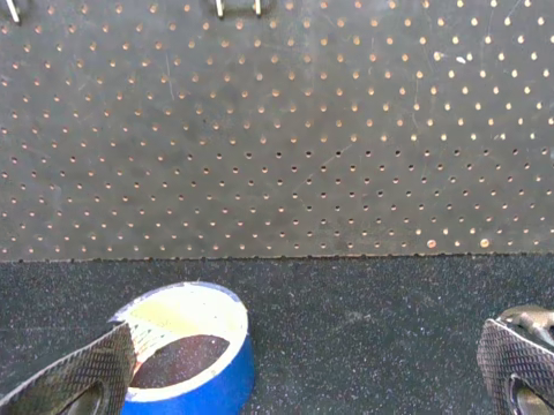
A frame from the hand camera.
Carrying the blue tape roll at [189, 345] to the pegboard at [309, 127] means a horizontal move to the right in the frame.
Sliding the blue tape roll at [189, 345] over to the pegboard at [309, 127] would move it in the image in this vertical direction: up.
